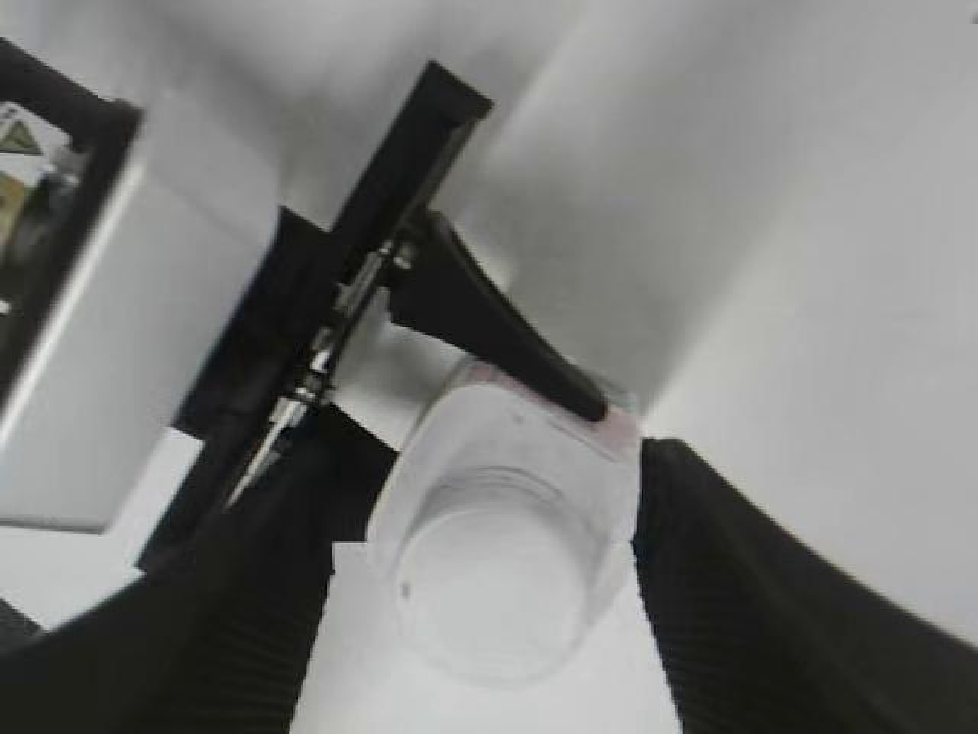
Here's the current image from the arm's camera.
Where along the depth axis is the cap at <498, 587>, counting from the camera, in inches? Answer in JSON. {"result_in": 5.6}
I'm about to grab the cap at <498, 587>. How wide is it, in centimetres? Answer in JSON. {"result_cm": 5.9}
